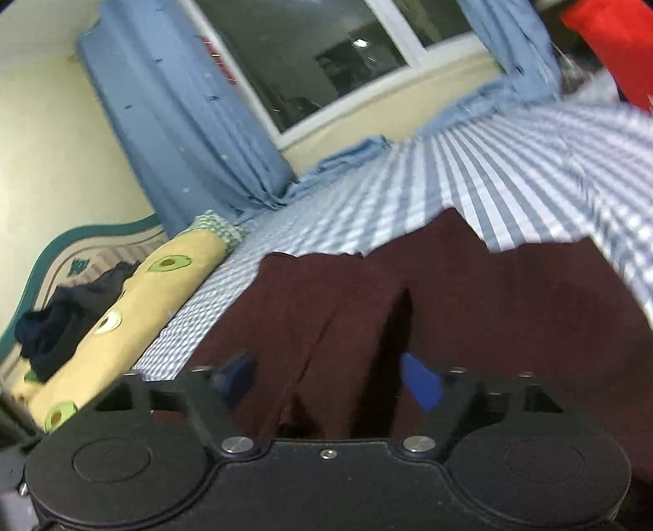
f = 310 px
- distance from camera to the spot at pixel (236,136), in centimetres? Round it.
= 129
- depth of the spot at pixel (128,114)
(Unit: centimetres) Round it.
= 142
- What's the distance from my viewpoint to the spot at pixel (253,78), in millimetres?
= 1411
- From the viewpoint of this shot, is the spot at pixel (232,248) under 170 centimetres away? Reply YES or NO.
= YES
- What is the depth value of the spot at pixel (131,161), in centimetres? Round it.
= 158
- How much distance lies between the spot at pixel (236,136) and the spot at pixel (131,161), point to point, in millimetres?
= 860
